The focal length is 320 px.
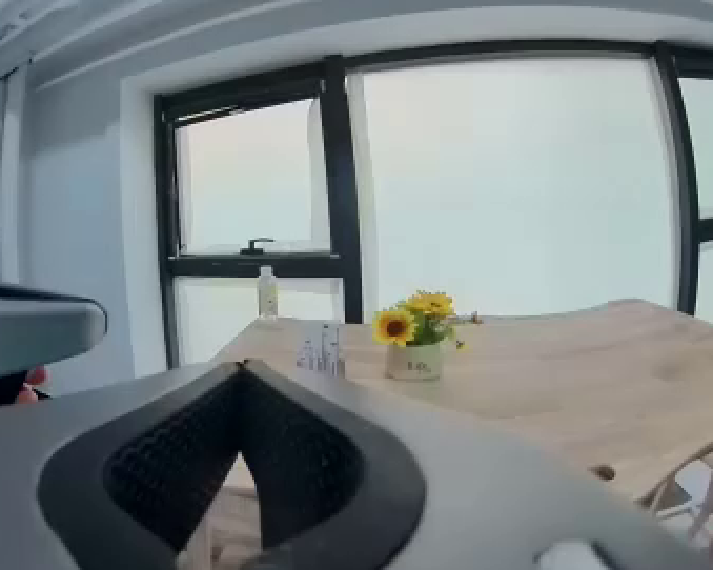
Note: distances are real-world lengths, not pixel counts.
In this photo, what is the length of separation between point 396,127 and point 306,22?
1.897ft

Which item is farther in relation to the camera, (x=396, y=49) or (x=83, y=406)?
(x=396, y=49)

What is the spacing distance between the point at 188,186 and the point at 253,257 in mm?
502

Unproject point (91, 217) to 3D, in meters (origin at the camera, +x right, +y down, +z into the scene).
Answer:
(-1.148, -0.249, 1.046)

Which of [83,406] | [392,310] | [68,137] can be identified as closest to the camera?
[83,406]

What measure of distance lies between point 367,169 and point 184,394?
4.420ft

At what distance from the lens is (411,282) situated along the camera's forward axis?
4.718 feet

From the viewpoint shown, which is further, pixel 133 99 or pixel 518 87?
pixel 518 87

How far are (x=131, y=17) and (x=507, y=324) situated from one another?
5.977 feet

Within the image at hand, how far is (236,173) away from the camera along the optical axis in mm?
1325

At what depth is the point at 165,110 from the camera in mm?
1185

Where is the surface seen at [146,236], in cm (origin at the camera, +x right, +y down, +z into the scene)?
(-94.2, -18.8, 121.5)

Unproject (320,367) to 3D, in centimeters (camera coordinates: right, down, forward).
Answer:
(-7.0, 17.5, 69.2)

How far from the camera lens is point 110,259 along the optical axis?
3.551 ft

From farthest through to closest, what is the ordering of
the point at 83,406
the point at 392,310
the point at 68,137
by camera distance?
1. the point at 68,137
2. the point at 392,310
3. the point at 83,406

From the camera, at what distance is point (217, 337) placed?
1.493 meters

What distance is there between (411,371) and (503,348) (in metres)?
0.300

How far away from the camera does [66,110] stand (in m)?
0.936

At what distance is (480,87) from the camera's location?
4.059 ft

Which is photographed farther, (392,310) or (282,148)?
(282,148)

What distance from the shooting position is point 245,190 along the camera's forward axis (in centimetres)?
134.6

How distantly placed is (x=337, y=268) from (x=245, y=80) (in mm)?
944

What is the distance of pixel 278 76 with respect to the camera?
1.164 m
